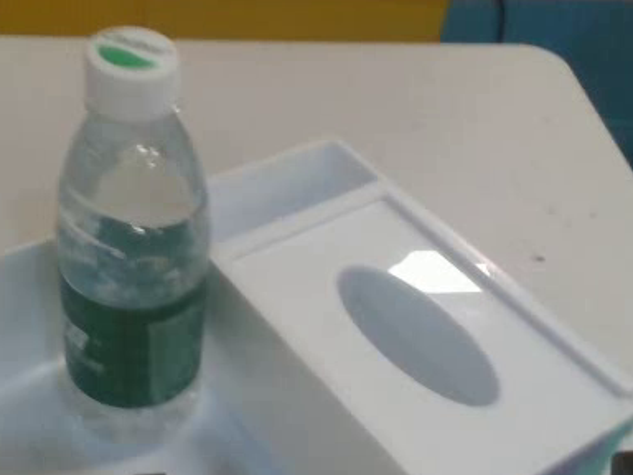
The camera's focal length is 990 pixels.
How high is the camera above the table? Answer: 0.365 m
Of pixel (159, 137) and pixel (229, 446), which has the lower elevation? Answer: pixel (229, 446)
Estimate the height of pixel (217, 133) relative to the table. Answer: 0.000 m
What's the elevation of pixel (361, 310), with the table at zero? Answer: 0.061 m
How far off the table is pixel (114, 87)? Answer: 0.184 m
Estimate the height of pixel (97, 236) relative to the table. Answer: 0.126 m
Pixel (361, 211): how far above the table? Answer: 0.076 m
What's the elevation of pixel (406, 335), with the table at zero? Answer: 0.052 m
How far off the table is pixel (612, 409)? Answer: 0.077 m
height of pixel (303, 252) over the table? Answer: 0.076 m
